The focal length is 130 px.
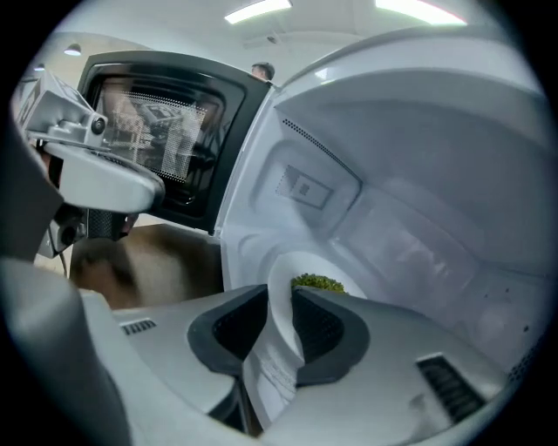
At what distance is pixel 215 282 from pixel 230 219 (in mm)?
91

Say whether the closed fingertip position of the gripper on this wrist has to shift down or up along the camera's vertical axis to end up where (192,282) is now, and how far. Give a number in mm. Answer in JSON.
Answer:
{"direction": "down", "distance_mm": 25}

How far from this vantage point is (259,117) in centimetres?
13.6

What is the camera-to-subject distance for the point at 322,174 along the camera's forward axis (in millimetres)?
232

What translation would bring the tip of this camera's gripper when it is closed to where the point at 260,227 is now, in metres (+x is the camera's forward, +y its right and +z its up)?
(0.108, -0.025, 0.043)

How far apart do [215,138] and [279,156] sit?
0.089m

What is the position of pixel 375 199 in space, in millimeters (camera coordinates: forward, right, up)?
(249, 208, 47)

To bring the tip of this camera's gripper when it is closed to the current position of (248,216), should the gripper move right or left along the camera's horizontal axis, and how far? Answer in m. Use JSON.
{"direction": "left", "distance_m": 0.041}

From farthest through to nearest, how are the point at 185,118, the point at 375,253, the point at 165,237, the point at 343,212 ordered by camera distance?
the point at 343,212
the point at 375,253
the point at 165,237
the point at 185,118

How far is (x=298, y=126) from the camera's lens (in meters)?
0.146

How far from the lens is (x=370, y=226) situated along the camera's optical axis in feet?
0.844

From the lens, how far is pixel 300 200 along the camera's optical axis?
259 mm

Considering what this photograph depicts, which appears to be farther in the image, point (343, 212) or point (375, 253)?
point (343, 212)

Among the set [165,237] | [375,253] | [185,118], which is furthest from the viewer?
[375,253]

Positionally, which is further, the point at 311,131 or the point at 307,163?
the point at 307,163

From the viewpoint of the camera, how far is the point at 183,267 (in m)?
0.150

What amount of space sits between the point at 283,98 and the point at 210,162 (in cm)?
11.7

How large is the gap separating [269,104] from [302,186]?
0.148m

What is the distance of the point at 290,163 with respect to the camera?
200 millimetres

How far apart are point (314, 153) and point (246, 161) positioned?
0.106m

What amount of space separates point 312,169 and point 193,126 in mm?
196

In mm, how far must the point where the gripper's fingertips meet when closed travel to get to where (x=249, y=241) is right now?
87

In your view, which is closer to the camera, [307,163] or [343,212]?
[307,163]

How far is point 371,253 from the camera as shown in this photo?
245 millimetres

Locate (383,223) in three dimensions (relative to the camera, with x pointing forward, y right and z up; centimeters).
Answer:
(23.2, 21.4, -0.4)

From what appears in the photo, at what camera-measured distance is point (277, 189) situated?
22.8 cm

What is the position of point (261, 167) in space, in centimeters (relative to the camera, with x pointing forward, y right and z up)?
(16.8, -2.4, 7.2)
